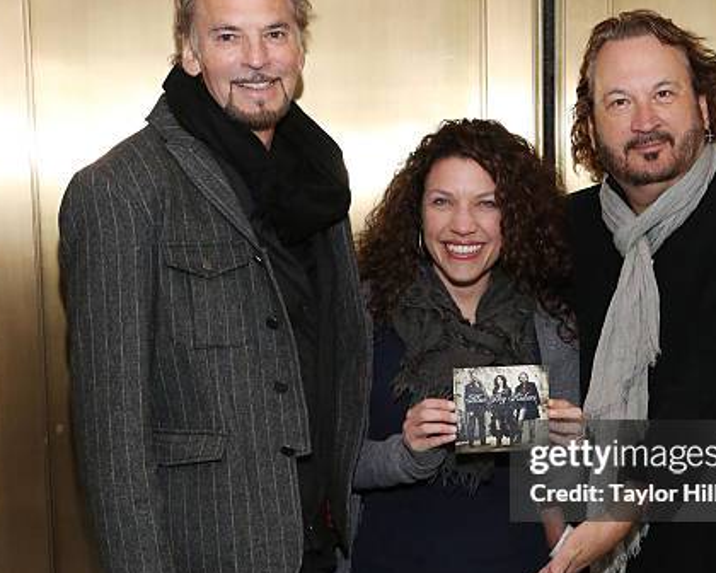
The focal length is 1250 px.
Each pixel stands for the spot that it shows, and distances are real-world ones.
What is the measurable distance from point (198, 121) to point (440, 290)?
1.90ft

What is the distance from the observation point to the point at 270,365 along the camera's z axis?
2176 mm

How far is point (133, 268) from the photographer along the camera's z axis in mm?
2059

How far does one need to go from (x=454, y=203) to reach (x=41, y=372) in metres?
1.23

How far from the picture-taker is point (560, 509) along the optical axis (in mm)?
2450

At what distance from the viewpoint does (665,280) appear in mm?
2267

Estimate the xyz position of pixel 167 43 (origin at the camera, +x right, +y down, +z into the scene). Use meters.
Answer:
(-0.46, -0.59, 3.09)

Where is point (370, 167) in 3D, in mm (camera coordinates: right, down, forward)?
(33, -298, 3153)

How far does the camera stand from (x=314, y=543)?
2.28 m

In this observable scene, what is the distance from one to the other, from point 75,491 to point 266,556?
44.9 inches

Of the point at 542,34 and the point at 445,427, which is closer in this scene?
the point at 445,427

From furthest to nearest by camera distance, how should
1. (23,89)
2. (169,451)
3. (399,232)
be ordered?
1. (23,89)
2. (399,232)
3. (169,451)

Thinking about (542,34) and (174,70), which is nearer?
(174,70)

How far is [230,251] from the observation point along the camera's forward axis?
2.18 metres

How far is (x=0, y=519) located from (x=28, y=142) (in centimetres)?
93

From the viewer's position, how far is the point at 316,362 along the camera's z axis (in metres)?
2.31

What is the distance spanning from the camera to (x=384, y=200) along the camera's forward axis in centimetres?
264

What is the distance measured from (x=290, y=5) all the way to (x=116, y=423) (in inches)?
33.2

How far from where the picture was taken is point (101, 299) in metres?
2.05

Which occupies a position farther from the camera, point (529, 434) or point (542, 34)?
point (542, 34)

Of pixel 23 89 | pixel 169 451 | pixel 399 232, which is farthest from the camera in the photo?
pixel 23 89

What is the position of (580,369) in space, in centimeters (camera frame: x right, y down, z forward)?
(45, 17, 248)

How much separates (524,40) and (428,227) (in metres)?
0.84
